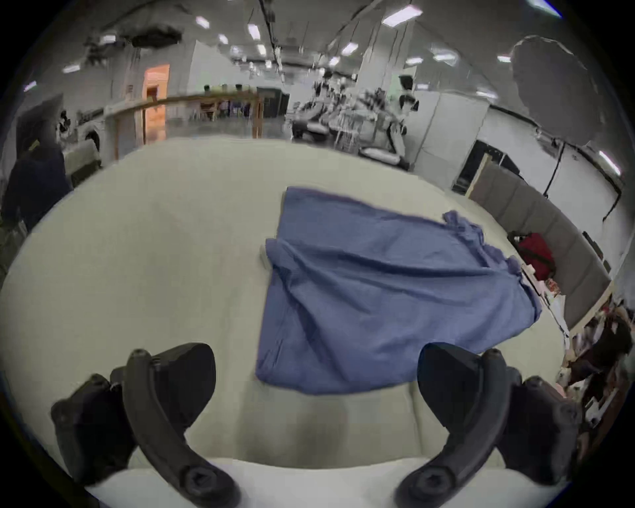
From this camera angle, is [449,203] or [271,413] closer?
[271,413]

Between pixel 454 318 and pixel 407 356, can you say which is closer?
pixel 407 356

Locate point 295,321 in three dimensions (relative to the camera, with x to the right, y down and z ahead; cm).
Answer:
(-1.9, 5.7, 15.3)

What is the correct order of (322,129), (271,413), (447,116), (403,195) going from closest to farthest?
(271,413) < (403,195) < (447,116) < (322,129)

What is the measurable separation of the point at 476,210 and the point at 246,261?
43.43 inches

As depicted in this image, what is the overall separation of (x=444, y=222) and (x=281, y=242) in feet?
1.453

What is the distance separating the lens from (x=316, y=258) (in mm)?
220

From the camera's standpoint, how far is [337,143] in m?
3.224

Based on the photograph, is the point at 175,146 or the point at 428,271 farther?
the point at 175,146

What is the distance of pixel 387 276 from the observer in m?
0.220

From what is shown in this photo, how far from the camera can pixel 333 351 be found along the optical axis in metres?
0.137

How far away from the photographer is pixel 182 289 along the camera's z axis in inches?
5.75

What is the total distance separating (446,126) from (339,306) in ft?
11.352

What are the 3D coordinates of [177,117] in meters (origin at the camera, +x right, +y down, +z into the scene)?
(-4.484, -4.384, 3.797)

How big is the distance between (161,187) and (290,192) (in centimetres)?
26.6

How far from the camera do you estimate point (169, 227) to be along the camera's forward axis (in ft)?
0.658

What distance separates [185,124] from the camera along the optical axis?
381.0cm

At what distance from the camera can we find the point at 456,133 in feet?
6.299

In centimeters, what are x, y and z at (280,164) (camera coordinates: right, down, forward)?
(-9.6, -23.3, 44.8)

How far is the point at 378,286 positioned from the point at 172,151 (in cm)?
73.4

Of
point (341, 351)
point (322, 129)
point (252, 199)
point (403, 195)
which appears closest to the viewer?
point (341, 351)

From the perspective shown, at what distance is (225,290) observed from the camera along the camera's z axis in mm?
158

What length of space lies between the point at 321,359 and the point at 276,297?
0.223 ft
